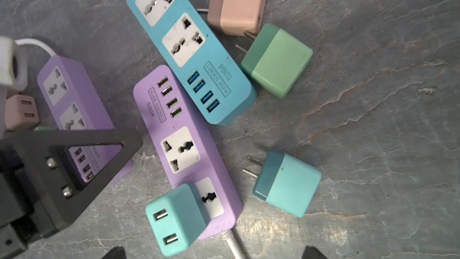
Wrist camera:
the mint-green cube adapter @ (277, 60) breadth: 46 mm.
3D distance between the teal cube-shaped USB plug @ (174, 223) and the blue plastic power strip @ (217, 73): 119 mm.
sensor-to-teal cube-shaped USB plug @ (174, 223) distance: 145 mm.
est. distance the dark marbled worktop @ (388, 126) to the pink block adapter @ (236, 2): 157 mm.
